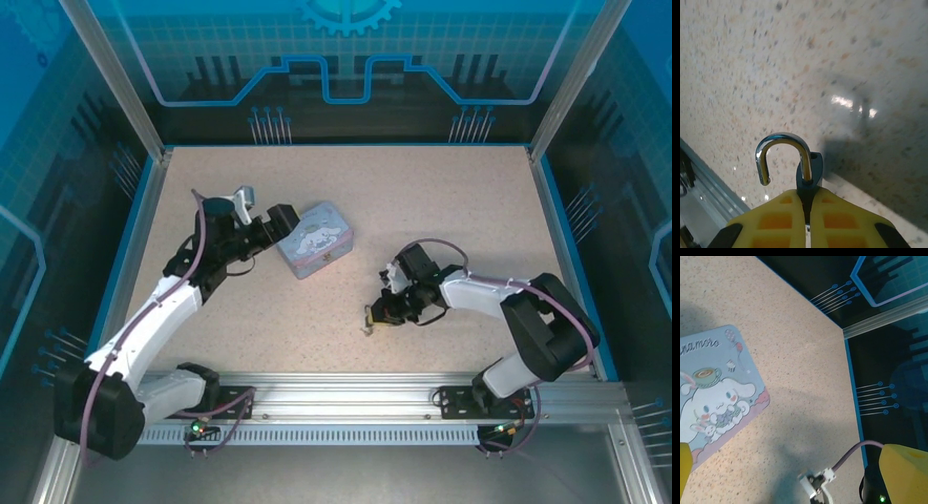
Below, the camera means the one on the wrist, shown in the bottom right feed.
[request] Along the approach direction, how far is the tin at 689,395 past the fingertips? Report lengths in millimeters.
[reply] 112
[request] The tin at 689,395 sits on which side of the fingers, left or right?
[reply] left
